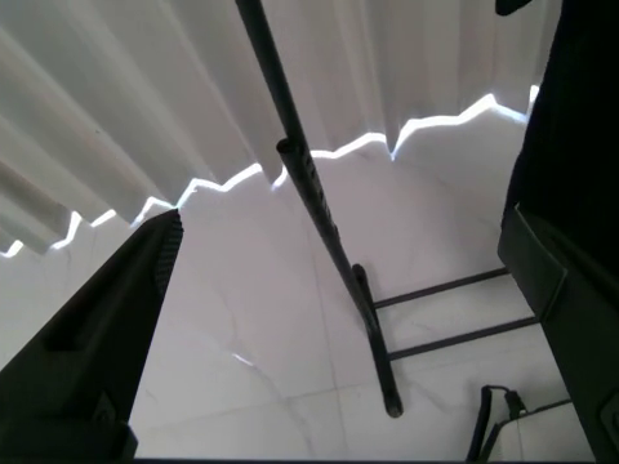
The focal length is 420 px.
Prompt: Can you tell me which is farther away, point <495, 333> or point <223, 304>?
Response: point <223, 304>

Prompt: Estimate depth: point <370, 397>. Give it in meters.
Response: 1.00 m

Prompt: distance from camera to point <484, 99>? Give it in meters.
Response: 1.32 m

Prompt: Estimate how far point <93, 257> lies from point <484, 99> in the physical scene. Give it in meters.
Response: 1.38 m

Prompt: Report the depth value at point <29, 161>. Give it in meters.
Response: 1.24 m

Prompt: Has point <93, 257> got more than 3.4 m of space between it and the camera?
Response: no

